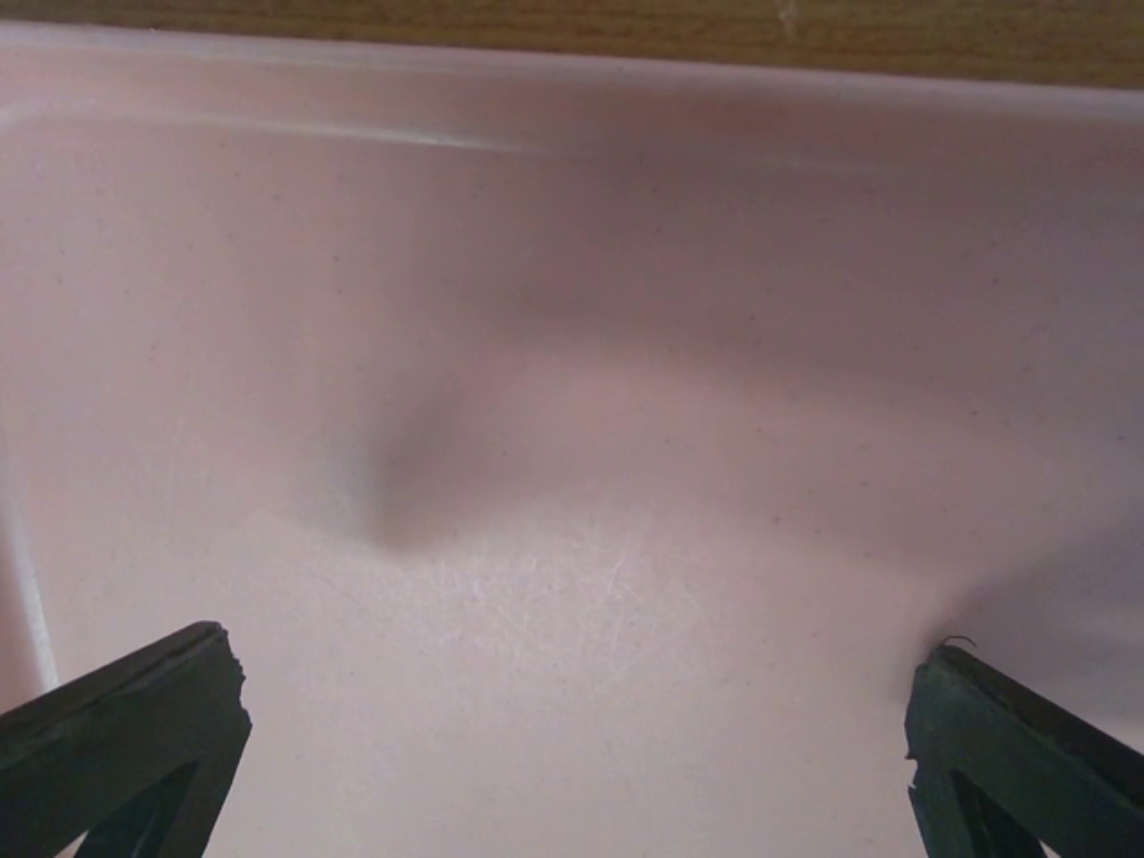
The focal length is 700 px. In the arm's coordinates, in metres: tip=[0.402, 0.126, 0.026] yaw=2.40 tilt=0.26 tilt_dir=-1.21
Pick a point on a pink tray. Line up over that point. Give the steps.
Pink tray: pixel (585, 415)
Spot straight below the gripper: (599, 625)
Error right in the picture ≈ -0.002 m
Error up in the picture ≈ 0.033 m
Picture right, in the arm's axes = (cos(yaw), sin(yaw)) = (cos(2.40), sin(2.40)) = (-0.737, 0.675)
Picture up, in the arm's axes = (-sin(yaw), cos(yaw)) = (-0.675, -0.737)
Move = error right × picture right + error up × picture up = -0.002 × (-0.737, 0.675) + 0.033 × (-0.675, -0.737) = (-0.021, -0.026) m
Goal = tip + move = (0.402, 0.126) + (-0.021, -0.026) = (0.381, 0.100) m
Length of the move = √((-0.021)² + (-0.026)²) = 0.033 m
Lined up before the move (within 0.02 m)? 0.033 ≥ 0.02, so no
